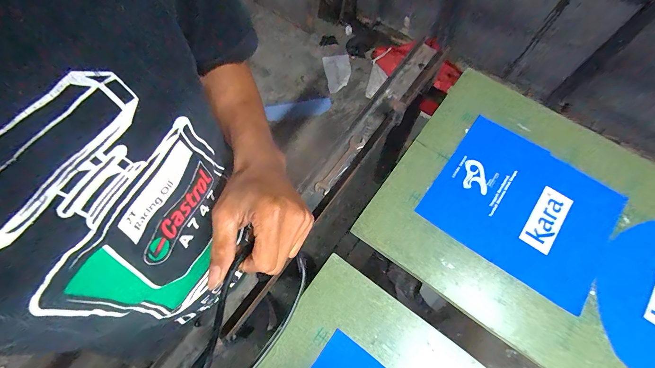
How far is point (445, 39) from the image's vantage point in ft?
4.823

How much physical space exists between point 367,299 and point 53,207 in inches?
16.92

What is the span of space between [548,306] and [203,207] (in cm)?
55.7

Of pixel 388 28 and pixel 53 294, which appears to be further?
pixel 388 28

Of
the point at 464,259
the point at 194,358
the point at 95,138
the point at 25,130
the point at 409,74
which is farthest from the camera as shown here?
the point at 409,74

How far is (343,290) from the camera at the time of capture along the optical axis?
0.494 metres

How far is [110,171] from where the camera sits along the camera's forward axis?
19.3 centimetres

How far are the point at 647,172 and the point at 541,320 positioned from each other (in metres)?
0.426

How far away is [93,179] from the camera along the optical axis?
0.185 meters

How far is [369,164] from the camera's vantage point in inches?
22.96

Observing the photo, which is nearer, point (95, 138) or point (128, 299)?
point (95, 138)

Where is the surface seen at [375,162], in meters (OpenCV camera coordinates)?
(0.095, -0.041, 0.579)

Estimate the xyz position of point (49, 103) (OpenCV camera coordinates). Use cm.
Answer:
(-14.3, -4.1, 15.1)

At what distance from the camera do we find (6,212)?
5.96 inches

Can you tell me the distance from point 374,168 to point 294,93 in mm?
1185

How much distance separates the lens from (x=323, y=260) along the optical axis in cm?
51.6

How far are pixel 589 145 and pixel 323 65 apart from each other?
126.6cm

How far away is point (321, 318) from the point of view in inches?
18.79

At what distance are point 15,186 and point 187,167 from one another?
0.114 m

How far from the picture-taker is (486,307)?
1.584 feet

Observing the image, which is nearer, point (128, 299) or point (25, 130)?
point (25, 130)

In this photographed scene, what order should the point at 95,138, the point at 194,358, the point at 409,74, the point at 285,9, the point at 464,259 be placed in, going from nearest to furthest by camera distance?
1. the point at 95,138
2. the point at 194,358
3. the point at 464,259
4. the point at 409,74
5. the point at 285,9

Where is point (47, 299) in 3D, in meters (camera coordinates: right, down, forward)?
(-0.174, 0.072, 0.182)
